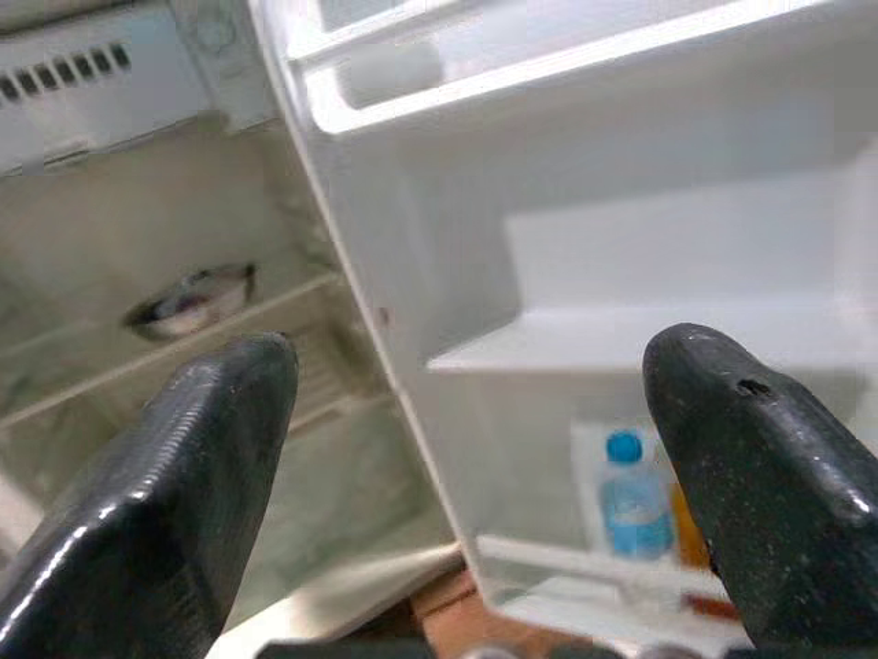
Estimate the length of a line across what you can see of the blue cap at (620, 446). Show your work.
True size ~ 3.0 cm
Endpoints: (607, 446), (641, 446)
Size in the image = 641 - 607 = 34 px
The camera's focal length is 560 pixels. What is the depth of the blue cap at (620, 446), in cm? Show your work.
Distance = focal length * true size / size in the image = 560 * 3.0 / 34 = 49.4 cm
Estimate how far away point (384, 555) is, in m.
0.844
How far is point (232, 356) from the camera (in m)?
0.082
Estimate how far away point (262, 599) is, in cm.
77.9
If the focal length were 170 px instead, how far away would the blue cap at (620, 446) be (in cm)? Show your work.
Distance = focal length * true size / size in the image = 170 * 3.0 / 34 = 15.0 cm
